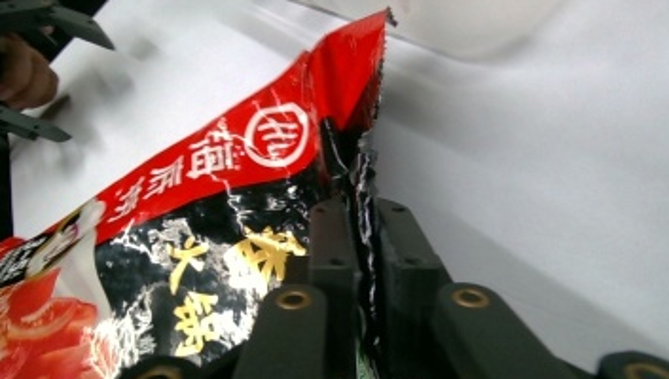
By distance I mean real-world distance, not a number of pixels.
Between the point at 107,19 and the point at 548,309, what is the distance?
503 mm

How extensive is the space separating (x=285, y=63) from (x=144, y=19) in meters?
0.234

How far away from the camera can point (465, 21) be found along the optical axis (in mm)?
164

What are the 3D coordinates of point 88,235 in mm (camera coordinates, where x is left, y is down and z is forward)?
(96, 18, 156)

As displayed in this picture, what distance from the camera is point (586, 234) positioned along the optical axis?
0.344 feet

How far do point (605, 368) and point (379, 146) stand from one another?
0.358ft

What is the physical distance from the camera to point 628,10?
0.131 meters

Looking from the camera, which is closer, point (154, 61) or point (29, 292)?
point (29, 292)

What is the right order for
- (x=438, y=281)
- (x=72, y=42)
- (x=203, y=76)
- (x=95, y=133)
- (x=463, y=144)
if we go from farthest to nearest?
(x=72, y=42) > (x=95, y=133) > (x=203, y=76) > (x=463, y=144) > (x=438, y=281)

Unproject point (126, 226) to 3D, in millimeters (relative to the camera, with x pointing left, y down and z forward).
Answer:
(73, 13, 141)

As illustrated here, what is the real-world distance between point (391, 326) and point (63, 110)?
1.328ft

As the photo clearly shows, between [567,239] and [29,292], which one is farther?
[29,292]

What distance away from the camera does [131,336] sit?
0.114 meters

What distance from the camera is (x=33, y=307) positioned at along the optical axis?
150mm

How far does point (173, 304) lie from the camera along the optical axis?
0.116 metres

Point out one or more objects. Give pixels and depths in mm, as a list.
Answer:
- packet [207, 224]: 125 mm

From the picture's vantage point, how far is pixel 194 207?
0.430ft

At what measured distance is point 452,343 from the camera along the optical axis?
2.42 inches
